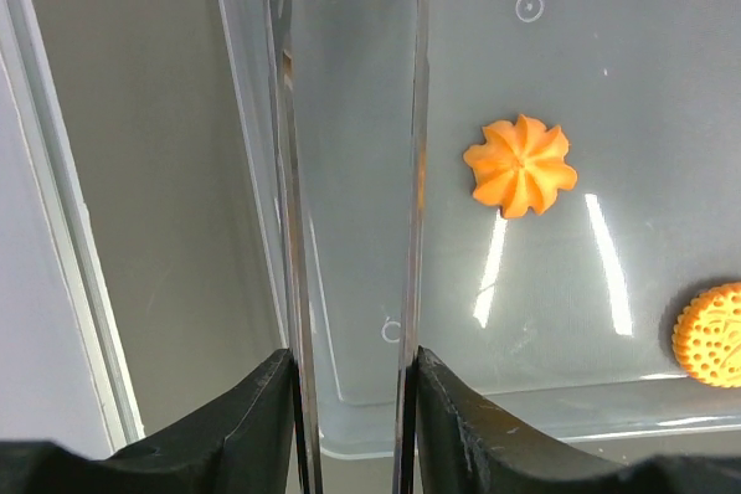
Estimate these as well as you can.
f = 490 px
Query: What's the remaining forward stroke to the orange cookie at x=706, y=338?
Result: 4.2 centimetres.
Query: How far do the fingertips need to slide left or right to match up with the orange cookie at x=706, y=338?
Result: Right: 15.5 centimetres.
